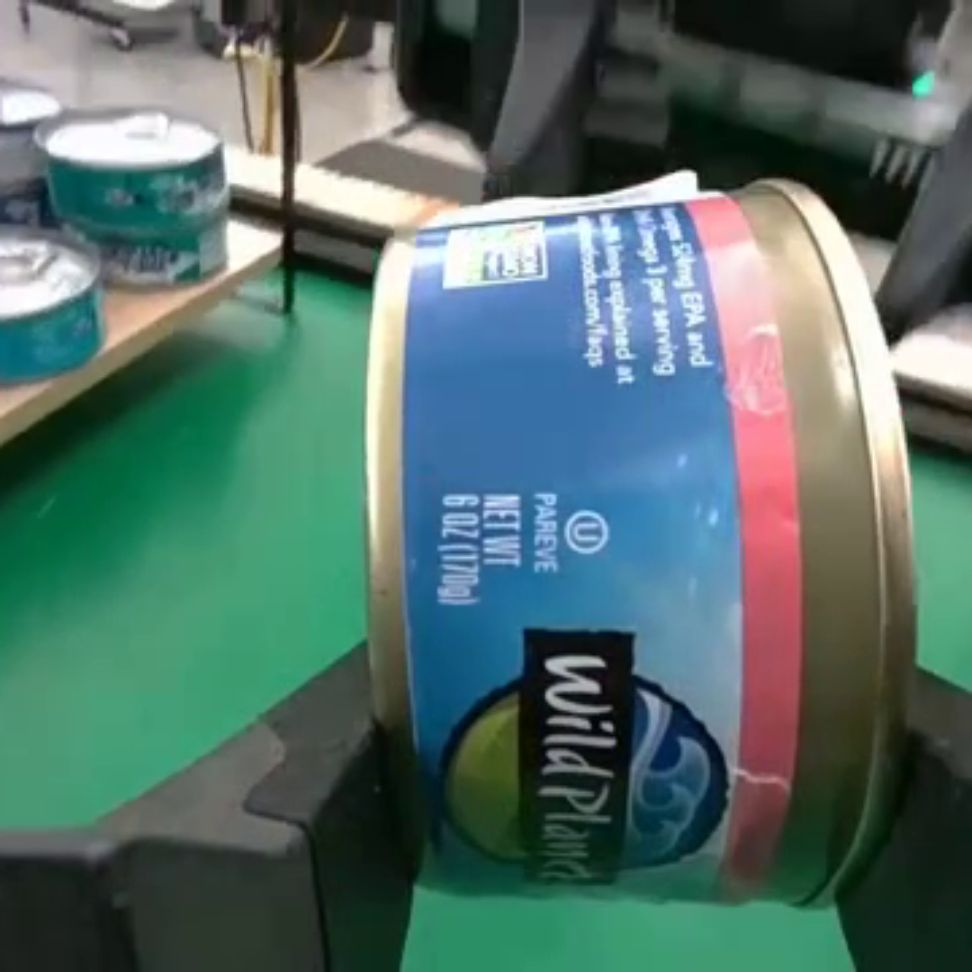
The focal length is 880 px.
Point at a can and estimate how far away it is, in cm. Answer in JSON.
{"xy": [635, 552], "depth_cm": 6.8}
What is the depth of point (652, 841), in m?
0.07
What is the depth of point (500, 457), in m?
0.07
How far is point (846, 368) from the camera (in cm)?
6.8
